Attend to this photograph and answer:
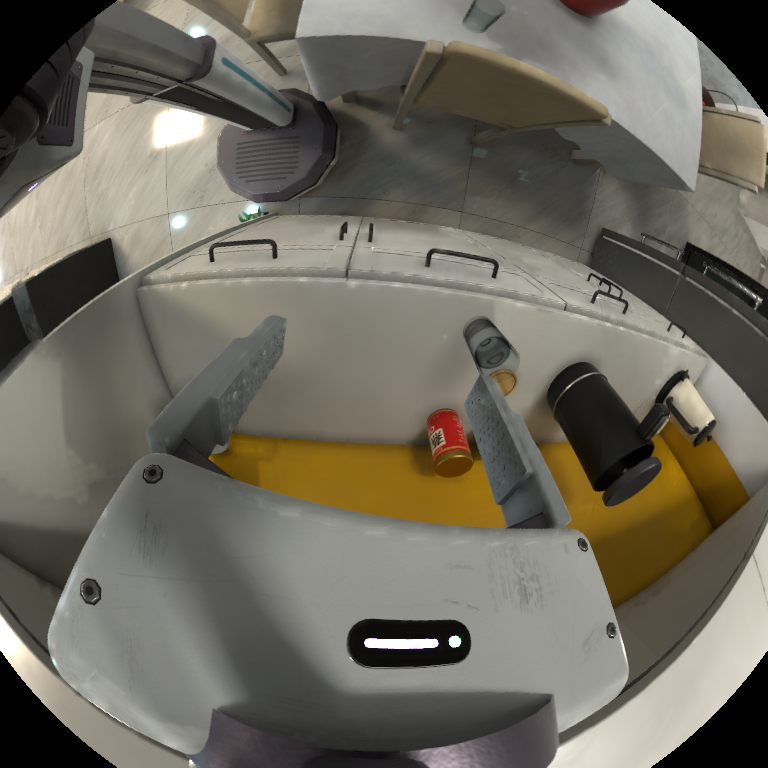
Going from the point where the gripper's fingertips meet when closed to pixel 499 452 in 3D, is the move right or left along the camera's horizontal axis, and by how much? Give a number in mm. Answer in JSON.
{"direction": "right", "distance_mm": 50}

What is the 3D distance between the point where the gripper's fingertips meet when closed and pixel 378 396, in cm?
42.9

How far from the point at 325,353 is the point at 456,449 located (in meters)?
0.304

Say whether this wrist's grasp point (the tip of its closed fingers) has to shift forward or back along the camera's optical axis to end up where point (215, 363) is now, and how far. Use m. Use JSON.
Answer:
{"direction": "back", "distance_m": 0.060}

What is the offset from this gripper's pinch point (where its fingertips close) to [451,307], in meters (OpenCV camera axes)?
(0.115, -0.118, 0.308)

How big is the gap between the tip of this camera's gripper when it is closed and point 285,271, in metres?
0.365

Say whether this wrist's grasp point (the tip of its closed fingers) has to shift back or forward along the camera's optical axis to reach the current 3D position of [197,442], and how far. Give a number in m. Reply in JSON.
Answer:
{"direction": "back", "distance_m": 0.076}

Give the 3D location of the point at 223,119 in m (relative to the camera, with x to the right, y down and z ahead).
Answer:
(-0.502, -0.827, 0.494)

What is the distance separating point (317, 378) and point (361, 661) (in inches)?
20.92

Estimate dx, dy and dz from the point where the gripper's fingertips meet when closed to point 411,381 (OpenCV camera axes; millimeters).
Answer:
(55, 6, 406)

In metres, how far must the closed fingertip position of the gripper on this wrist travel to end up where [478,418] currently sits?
0.057

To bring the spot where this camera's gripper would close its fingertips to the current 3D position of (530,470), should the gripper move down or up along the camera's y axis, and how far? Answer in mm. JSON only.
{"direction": "down", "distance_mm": 42}

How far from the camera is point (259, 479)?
0.548m

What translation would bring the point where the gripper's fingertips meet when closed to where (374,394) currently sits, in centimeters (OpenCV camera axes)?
(-1.8, 3.2, 42.4)

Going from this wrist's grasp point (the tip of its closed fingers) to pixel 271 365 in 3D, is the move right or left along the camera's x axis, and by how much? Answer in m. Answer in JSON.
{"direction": "left", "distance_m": 0.052}

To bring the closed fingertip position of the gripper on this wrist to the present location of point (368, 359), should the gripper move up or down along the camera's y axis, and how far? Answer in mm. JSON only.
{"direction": "up", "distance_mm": 35}

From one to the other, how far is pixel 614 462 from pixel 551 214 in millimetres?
1427

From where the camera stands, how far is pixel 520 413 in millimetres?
628

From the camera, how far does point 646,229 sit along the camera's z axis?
1.101 metres

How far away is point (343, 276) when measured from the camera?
0.435 metres
